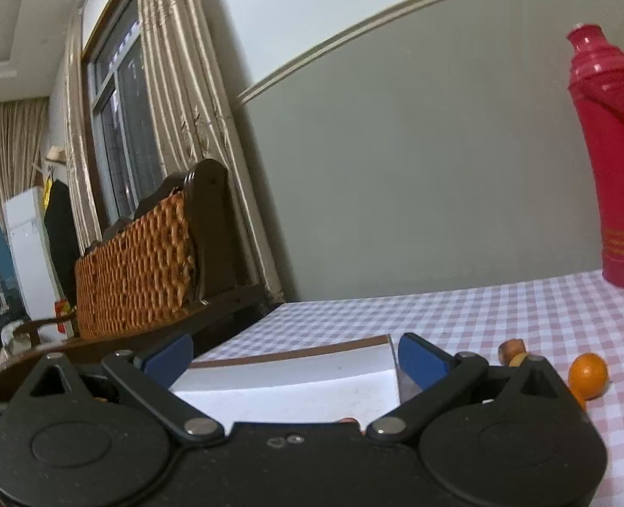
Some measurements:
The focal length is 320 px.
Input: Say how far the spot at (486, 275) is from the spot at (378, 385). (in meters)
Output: Roughly 0.337m.
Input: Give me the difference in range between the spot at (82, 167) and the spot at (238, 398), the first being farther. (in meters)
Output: Roughly 1.247m.
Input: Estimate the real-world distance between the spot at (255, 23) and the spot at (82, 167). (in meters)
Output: Roughly 1.579m.
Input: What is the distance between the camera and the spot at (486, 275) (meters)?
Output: Roughly 0.515m.
